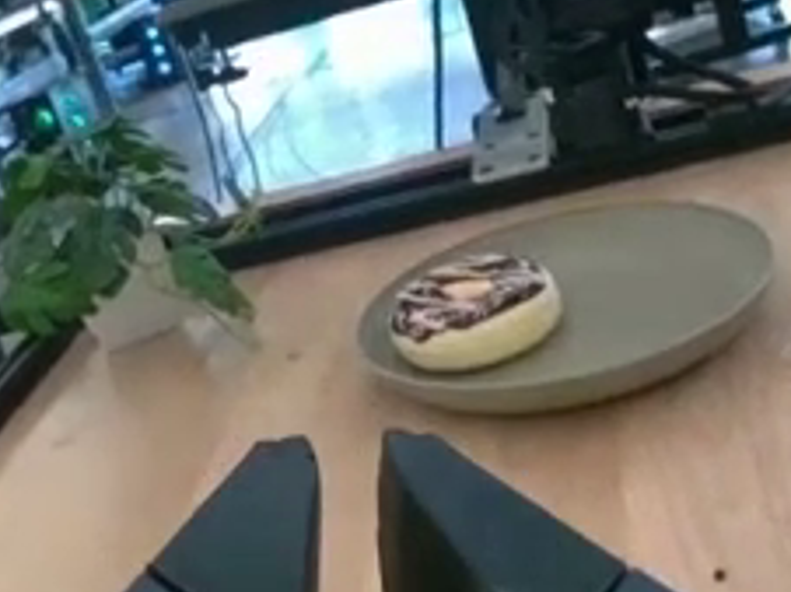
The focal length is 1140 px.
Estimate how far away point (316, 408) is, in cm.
56.1
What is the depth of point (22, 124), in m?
4.406
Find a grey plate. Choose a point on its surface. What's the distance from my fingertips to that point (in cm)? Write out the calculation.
Where the fingertips would meet: pixel (334, 462), depth ≈ 11.0 cm
Grey plate: pixel (659, 267), depth ≈ 56.2 cm
Ahead = object depth - fingertip depth = 56.2 - 11.0 = 45.2 cm
Right of the fingertips ≈ 20.4 cm
Down from the fingertips ≈ -1.7 cm
Total distance = sqrt(ahead^2 + right^2 + down^2) = sqrt(45.2^2 + 20.4^2 + (-1.7)^2) = 49.6 cm
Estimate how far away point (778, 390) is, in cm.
44.2
